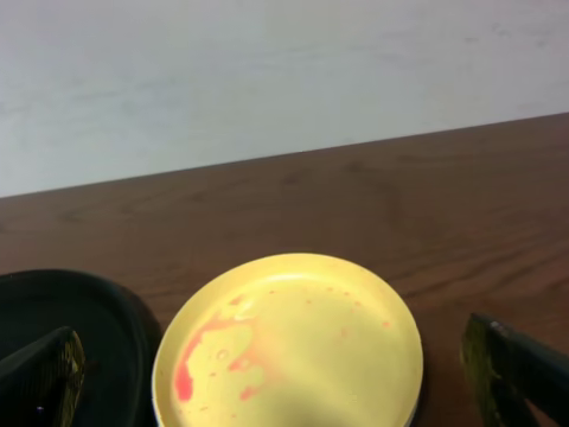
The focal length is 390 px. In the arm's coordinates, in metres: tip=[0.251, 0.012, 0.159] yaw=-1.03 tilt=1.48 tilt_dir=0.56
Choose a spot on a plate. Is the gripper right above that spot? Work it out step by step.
Plate: at (292, 349)
Spot straight below the gripper: below the image
Gap right in the image ≈ -0.004 m
Gap up in the image ≈ 0.134 m
Image right, in the arm's axes = (cos(yaw), sin(yaw)) = (cos(-1.03), sin(-1.03)) = (0.515, -0.857)
Image up, in the arm's axes = (-sin(yaw), cos(yaw)) = (0.857, 0.515)
Move = gap right × image right + gap up × image up = -0.004 × (0.515, -0.857) + 0.134 × (0.857, 0.515) = (0.113, 0.072) m
Target = tip + move = (0.251, 0.012) + (0.113, 0.072) = (0.364, 0.084) m
Distance to move = √(0.113² + 0.072²) = 0.134 m
Lined up (within 0.02 m)? 0.134 ≥ 0.02, so no
